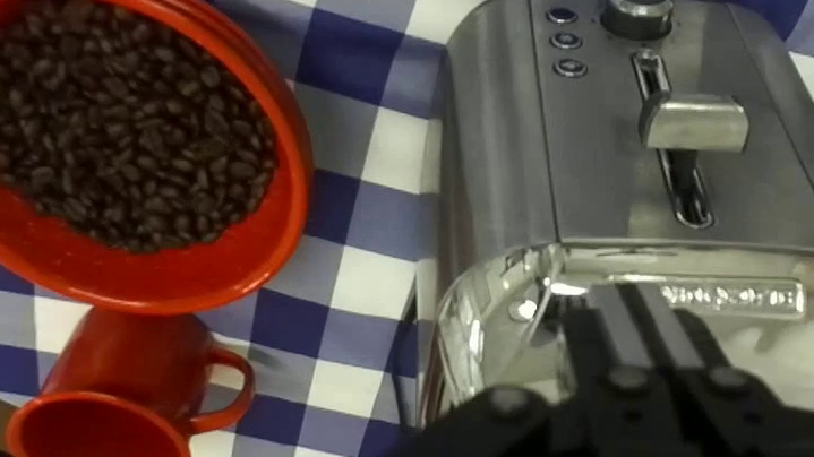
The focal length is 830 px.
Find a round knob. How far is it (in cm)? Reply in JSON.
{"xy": [637, 7], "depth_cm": 31.0}
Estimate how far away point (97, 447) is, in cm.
44.7
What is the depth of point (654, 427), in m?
0.116
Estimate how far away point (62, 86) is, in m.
0.354
